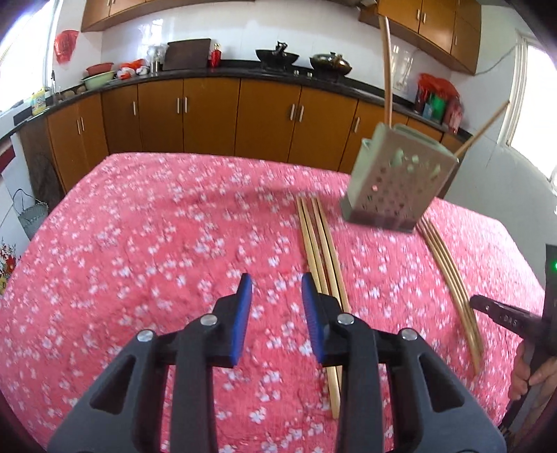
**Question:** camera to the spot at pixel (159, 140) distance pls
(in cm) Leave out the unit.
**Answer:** 129.7

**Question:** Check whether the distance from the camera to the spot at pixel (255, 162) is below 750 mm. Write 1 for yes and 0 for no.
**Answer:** 1

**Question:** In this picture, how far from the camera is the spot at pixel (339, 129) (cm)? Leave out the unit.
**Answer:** 127.7

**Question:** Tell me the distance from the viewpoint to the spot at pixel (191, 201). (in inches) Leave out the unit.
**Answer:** 10.3

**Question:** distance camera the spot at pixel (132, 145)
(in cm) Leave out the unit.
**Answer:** 130.3

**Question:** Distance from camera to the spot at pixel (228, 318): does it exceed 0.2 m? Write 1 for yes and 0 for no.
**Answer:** 0

